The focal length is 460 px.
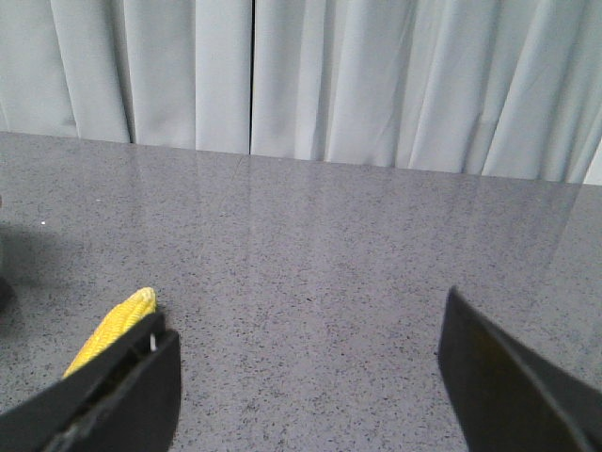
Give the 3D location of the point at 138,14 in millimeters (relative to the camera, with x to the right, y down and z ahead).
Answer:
(-234, -294, 685)

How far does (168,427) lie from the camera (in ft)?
0.36

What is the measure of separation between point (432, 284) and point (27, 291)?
0.41 metres

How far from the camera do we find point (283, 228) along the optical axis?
1.916 feet

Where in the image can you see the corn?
(113,330)

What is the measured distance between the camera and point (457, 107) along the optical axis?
28.94 inches

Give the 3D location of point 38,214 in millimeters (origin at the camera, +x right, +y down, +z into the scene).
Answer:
(-316, -1, 568)

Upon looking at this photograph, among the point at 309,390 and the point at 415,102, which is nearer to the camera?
the point at 309,390

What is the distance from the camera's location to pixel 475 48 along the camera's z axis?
2.266ft

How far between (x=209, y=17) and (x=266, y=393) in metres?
0.54

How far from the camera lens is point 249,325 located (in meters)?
0.43

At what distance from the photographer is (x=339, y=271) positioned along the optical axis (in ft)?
1.68

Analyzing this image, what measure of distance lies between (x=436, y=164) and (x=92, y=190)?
0.54m

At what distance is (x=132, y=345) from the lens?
0.10 meters

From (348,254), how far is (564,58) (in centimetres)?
46.2

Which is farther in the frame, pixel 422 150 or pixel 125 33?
pixel 422 150

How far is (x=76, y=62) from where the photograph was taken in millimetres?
716

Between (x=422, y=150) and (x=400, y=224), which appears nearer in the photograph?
(x=400, y=224)
